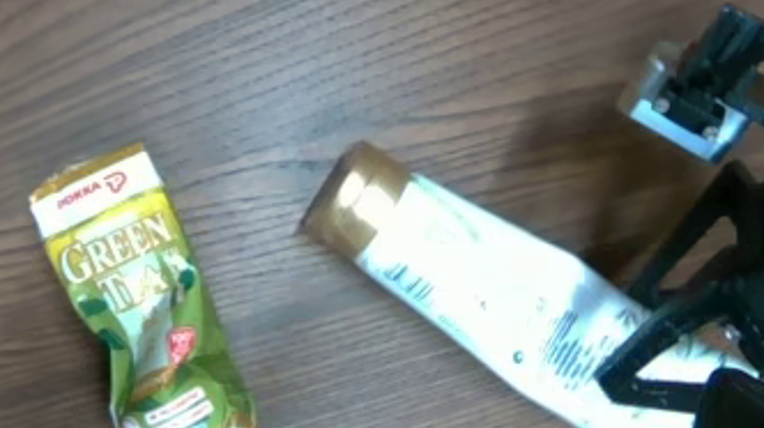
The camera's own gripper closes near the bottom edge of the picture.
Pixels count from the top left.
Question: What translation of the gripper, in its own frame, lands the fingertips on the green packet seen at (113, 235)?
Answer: 0.072m to the left, then 0.094m down, then 0.184m forward.

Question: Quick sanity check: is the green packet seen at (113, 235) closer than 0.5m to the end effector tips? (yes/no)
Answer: Yes.

